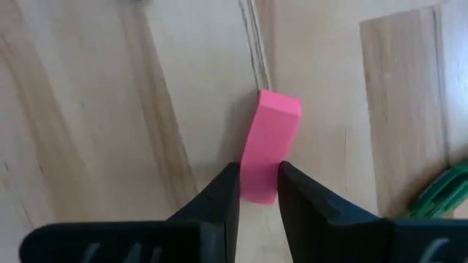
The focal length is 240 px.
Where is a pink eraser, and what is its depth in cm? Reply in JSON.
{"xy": [275, 123], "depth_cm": 9.8}
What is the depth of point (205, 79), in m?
0.10
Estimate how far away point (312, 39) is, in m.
0.10
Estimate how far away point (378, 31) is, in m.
0.10
